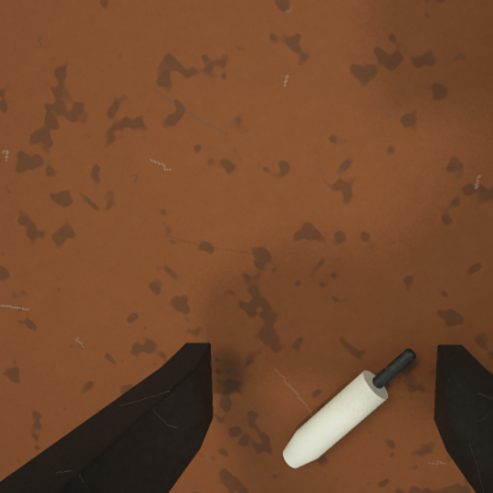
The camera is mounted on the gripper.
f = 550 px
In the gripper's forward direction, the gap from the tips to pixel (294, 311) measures 0.9 cm.
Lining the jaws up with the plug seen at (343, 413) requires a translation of 0.5 cm to the right and 0.8 cm down.
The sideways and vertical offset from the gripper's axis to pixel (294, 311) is 0.8 cm to the left and 1.7 cm up.
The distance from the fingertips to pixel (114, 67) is 10.2 cm.
